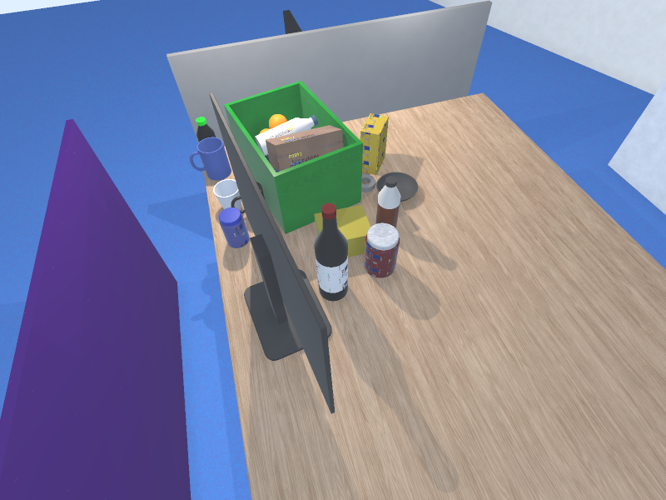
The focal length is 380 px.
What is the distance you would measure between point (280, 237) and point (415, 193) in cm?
72.5

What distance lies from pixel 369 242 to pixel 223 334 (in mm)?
1050

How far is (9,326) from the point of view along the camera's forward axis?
178.3 cm

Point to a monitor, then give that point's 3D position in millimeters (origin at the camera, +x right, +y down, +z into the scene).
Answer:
[258,304], at (-189, 138, 977)

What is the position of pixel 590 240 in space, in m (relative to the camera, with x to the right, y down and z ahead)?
(0.724, -0.027, 1.082)

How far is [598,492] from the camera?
71.9 cm

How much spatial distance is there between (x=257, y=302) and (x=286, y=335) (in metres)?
0.124

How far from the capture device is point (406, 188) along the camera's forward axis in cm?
122.6

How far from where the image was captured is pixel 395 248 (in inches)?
37.05

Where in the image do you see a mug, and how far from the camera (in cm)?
[212,160], 122.0 cm

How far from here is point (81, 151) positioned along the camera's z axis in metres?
1.183

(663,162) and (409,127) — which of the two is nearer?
(409,127)

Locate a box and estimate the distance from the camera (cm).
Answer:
[374, 142], 118.1 cm

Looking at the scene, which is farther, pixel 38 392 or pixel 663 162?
pixel 663 162

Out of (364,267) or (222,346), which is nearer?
(364,267)

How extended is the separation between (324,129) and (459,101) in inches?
28.70

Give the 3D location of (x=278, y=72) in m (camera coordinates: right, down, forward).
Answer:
(-0.193, -0.626, 1.363)

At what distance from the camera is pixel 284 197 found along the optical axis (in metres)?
1.024

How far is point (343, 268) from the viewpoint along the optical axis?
893mm

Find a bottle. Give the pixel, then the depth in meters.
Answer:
[285,130], 1.115 meters

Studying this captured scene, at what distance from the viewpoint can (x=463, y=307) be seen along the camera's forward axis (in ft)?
3.163
